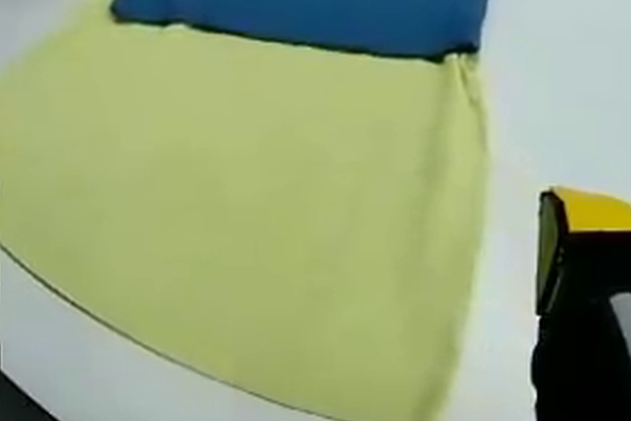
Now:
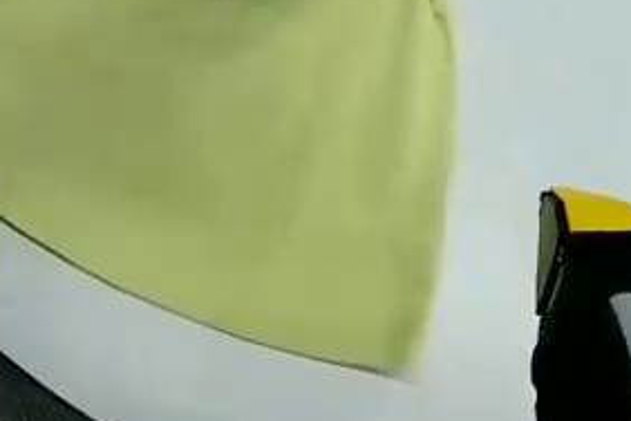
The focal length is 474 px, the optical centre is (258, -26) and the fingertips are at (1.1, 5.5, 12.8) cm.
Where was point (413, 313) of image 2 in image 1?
[439, 381]
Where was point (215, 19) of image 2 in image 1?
[252, 94]
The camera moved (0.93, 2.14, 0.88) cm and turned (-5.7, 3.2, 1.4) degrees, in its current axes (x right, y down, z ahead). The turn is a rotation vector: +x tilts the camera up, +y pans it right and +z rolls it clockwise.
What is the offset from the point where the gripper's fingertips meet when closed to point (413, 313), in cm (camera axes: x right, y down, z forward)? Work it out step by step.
In image 1: (439, 381)
Lens distortion: too large to triangulate
Depth ≈ 14.9 cm
Right of the camera ≈ 6.3 cm
Down from the camera ≈ 13.8 cm
Offset = (right, down, depth) - fingertips = (6.3, 13.8, 14.9) - (1.1, 5.5, 12.8) = (5.2, 8.3, 2.1) cm
Between the fingers? no
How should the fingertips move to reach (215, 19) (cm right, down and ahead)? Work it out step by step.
In image 1: (252, 94)
Lens distortion: too large to triangulate
Depth ≈ 29.6 cm
Right of the camera = (x - centre x) · depth / focal length = (215 - 258) · 29.6 / 474 = -2.7 cm
Down from the camera = (y - centre y) · depth / focal length = (19 - (-26)) · 29.6 / 474 = 2.8 cm
Offset = (right, down, depth) - fingertips = (-2.7, 2.8, 29.6) - (1.1, 5.5, 12.8) = (-3.8, -2.7, 16.8) cm
Between the fingers? no
